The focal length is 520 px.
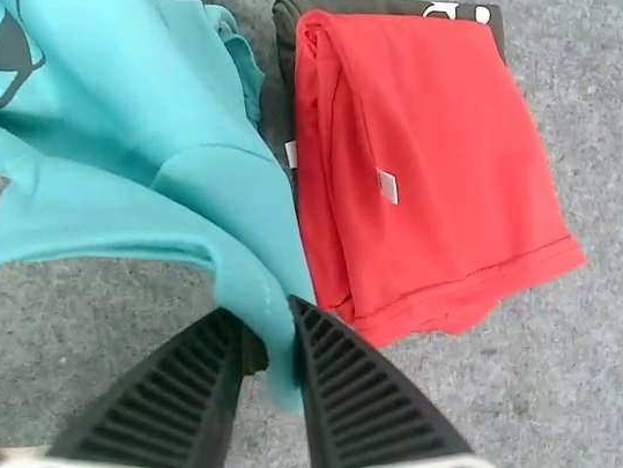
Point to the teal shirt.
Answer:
(104, 119)

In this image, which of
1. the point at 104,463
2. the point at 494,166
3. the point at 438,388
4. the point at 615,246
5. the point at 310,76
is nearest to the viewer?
the point at 104,463

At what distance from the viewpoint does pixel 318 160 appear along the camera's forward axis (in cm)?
26.1

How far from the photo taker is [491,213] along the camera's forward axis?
0.29m

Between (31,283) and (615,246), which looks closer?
(31,283)

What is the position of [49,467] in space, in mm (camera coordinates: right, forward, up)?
(-37, 74, -33)

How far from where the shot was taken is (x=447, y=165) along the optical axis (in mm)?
282

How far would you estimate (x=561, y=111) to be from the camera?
0.36 metres

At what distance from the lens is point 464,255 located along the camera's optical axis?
28.8 cm

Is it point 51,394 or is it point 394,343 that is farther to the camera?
point 394,343

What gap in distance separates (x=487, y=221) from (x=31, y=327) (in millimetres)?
245

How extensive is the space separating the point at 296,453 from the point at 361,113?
19.7 cm

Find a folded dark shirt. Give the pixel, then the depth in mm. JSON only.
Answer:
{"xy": [282, 84], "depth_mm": 297}

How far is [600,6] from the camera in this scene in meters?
0.37

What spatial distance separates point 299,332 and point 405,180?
164 mm

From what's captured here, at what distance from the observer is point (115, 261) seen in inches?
10.75

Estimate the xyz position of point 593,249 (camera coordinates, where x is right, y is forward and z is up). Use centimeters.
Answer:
(19.8, 36.9, -1.0)

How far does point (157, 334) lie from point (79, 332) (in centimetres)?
3.9

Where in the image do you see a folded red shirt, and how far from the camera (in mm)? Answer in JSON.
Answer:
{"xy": [427, 177], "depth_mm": 273}

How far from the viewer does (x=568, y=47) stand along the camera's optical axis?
358 millimetres
